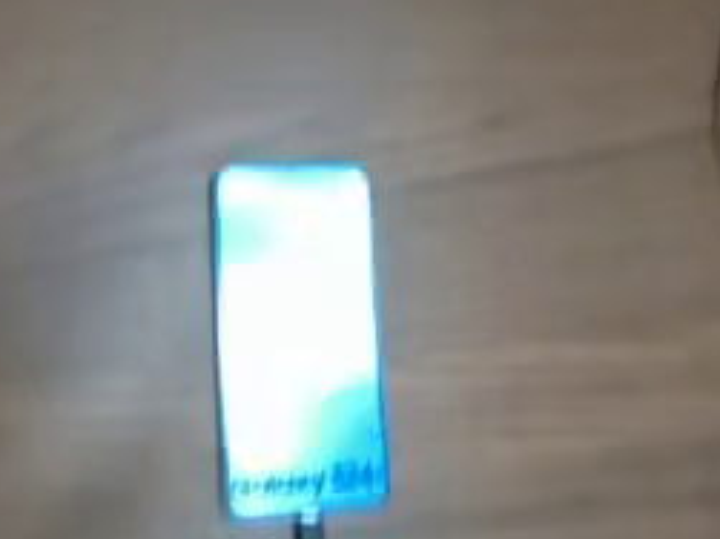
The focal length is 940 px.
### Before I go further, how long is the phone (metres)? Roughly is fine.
roughly 0.16m

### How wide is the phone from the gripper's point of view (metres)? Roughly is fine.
roughly 0.08m

